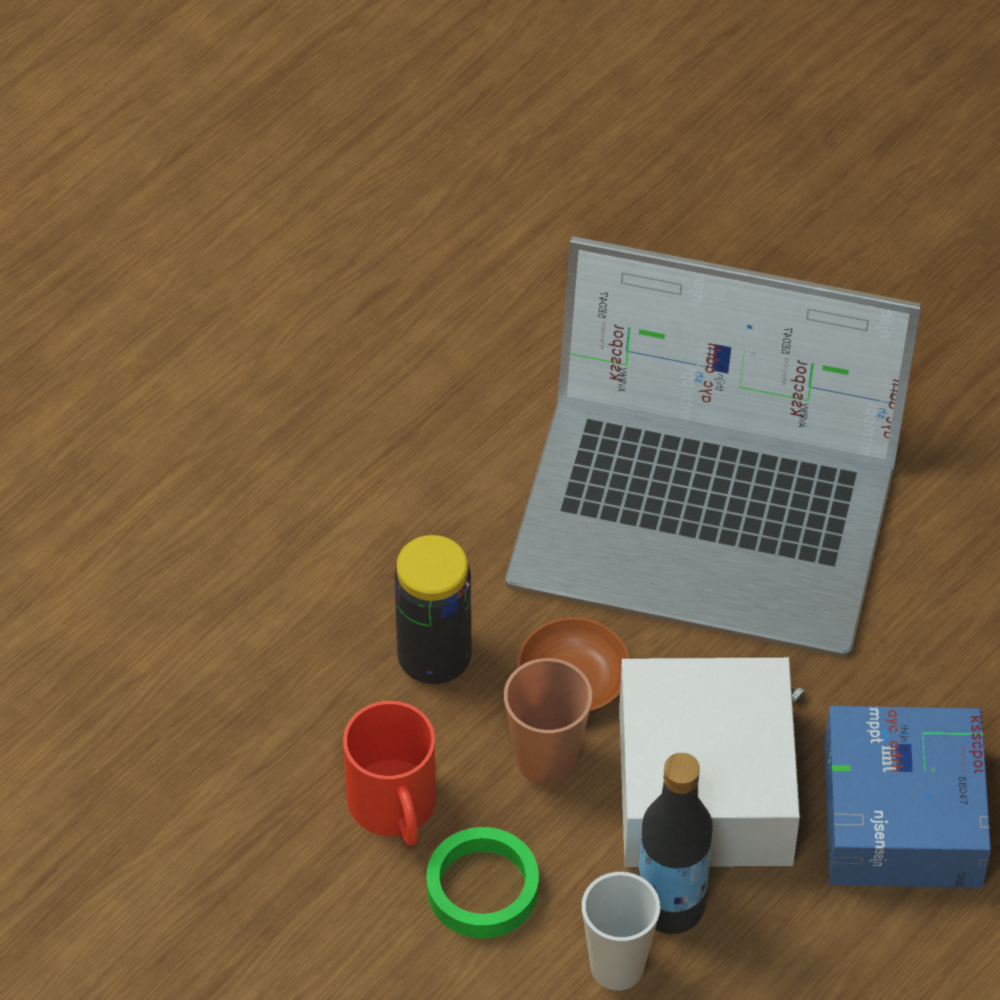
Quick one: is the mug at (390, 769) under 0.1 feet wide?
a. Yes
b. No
b.
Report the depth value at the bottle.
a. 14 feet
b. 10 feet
b.
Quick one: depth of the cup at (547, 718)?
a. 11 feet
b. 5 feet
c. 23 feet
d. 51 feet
a.
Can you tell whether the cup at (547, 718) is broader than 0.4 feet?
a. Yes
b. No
b.
